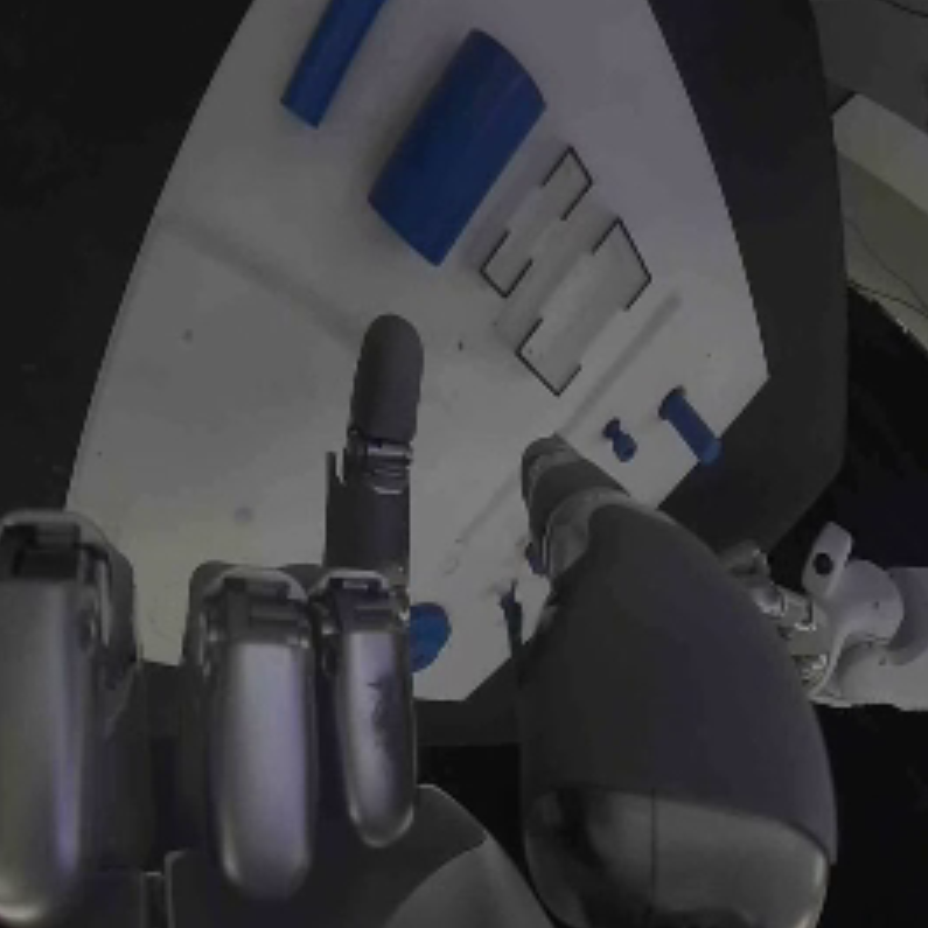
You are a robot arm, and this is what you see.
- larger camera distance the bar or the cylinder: cylinder
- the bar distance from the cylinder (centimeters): 4.6
